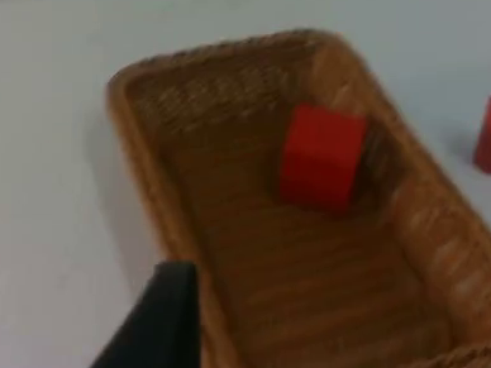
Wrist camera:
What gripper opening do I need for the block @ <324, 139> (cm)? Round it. approx. 5 cm
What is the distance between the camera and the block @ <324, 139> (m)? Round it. approx. 0.52 m
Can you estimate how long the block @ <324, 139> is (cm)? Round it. approx. 7 cm
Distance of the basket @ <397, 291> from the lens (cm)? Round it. approx. 50 cm
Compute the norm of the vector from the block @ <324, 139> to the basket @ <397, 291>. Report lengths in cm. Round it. approx. 11 cm
